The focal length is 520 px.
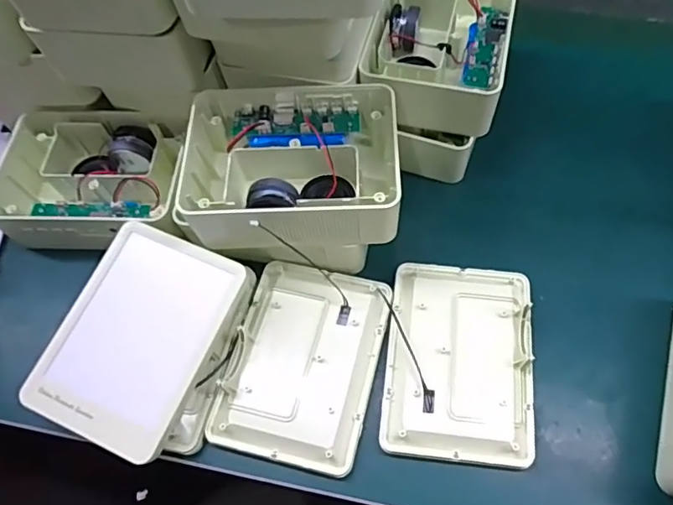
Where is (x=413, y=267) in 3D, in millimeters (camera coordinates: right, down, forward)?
(59, 11, 390)

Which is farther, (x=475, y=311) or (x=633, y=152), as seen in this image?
(x=633, y=152)

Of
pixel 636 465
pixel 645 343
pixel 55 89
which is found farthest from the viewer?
pixel 55 89

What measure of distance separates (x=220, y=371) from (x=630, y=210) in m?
0.34

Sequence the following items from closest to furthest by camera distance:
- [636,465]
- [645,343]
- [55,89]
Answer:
[636,465], [645,343], [55,89]

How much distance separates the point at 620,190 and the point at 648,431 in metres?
0.19

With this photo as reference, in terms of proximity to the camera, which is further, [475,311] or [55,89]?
[55,89]

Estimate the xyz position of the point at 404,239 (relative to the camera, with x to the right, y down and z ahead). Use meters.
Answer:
(0.054, -0.010, 0.408)

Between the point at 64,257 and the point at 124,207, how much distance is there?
7.3 centimetres

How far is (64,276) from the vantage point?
1.436 feet

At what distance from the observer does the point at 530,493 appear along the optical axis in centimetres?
32.1

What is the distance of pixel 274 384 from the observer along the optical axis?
35.8 cm

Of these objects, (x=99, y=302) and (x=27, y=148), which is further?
(x=27, y=148)

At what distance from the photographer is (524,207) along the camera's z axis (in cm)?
42.0

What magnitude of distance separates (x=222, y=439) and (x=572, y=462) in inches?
8.98

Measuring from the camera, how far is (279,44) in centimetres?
31.4

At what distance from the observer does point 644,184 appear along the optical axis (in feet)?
1.39

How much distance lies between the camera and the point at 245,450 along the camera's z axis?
344 millimetres

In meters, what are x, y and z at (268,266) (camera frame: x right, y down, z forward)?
(-0.051, 0.011, 0.405)

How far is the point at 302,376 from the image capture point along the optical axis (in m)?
0.36

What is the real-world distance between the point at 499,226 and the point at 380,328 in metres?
0.13

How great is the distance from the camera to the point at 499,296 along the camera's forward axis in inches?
14.68

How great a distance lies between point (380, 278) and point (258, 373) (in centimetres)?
11.1
